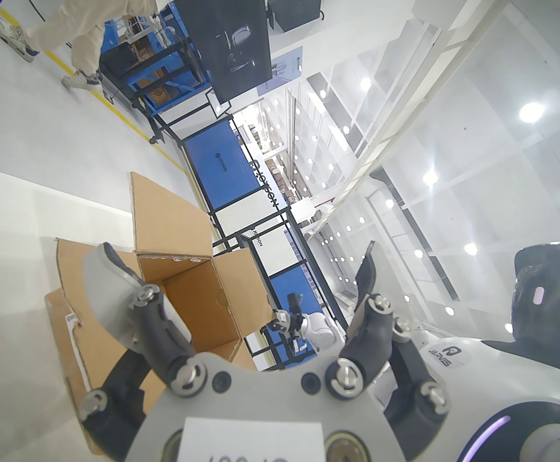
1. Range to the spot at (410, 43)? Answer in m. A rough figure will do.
About 3.60 m
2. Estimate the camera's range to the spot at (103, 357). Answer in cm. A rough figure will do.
About 15 cm
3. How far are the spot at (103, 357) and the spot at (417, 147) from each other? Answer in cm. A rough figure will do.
About 619 cm
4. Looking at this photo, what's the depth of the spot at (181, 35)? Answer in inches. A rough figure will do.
About 87 in
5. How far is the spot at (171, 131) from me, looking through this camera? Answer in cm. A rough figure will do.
About 315 cm
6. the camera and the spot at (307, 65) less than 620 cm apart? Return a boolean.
True
